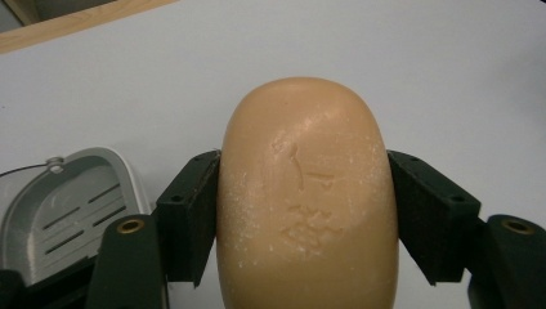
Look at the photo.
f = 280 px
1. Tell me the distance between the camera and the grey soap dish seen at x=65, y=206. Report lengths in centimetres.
Depth: 17.2 cm.
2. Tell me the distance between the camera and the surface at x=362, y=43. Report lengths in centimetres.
Depth: 30.8 cm.
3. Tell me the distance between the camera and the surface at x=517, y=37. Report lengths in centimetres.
Depth: 31.8 cm.
